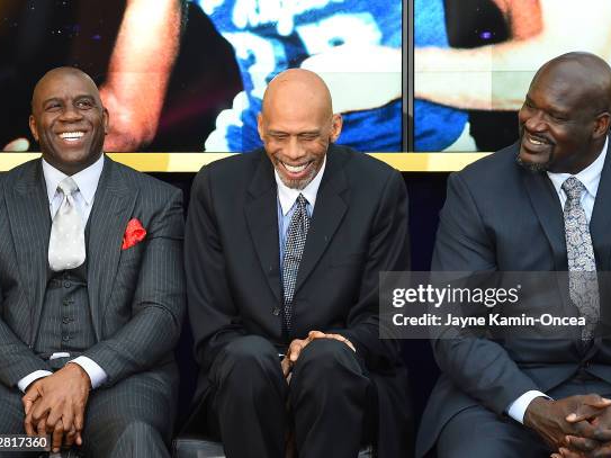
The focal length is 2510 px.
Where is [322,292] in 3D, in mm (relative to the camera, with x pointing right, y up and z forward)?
(54, -203, 8094)

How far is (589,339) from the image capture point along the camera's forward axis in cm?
766

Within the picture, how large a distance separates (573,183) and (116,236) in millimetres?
1541

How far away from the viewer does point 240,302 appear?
8150 millimetres

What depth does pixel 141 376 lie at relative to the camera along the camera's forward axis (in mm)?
8065

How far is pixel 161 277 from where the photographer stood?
8245 millimetres

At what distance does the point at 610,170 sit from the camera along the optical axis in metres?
7.81

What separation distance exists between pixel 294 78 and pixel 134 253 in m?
0.78

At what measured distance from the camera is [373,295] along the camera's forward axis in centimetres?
812

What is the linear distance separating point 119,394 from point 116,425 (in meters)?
0.29

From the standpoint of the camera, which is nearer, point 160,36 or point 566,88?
point 566,88

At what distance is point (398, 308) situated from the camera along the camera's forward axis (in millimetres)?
8241

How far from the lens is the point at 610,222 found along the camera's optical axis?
7668 millimetres

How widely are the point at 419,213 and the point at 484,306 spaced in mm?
1977

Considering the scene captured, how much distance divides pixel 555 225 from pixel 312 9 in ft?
7.72

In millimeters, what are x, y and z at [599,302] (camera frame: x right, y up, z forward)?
(899, -224, 7683)

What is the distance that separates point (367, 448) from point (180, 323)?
932 mm

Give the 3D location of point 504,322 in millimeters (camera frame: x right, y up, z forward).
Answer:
(617, -290, 7778)

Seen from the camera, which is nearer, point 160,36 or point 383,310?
point 383,310

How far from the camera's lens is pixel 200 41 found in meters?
9.82
